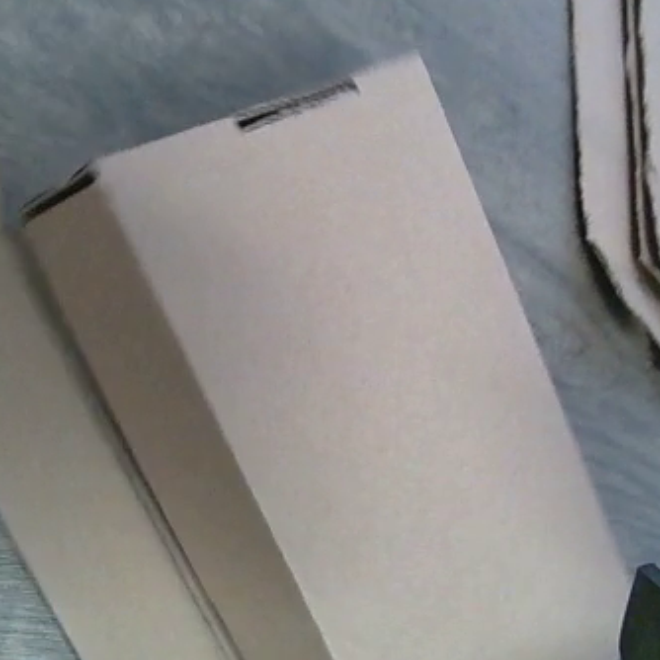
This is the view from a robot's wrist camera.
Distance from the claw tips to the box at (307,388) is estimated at 78 millimeters.
